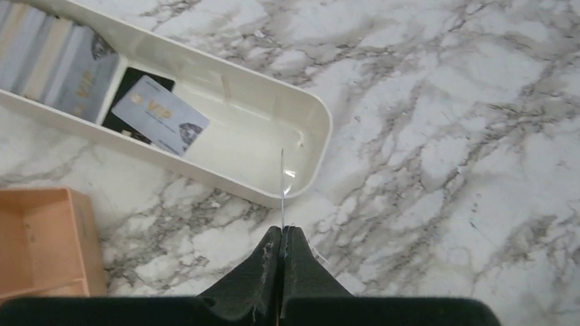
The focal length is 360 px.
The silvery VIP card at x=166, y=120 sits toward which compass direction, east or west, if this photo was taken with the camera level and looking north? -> west
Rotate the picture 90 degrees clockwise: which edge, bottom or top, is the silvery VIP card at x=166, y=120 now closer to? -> top
